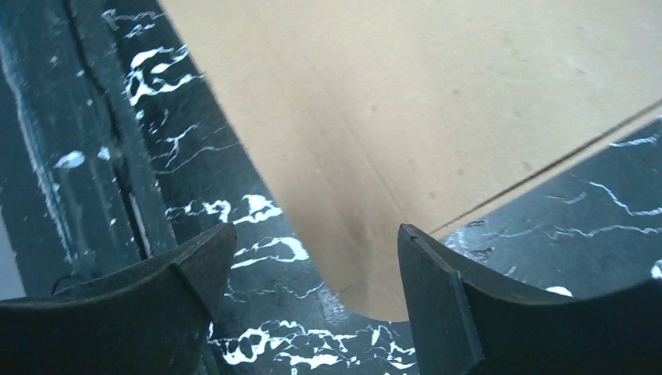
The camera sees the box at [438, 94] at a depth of 7.3 inches.
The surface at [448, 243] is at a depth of 9.7 inches.
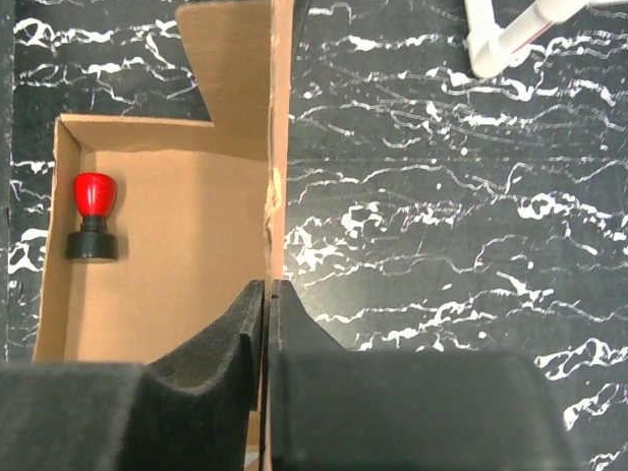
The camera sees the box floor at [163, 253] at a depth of 15.7 inches.
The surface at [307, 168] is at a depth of 17.3 inches.
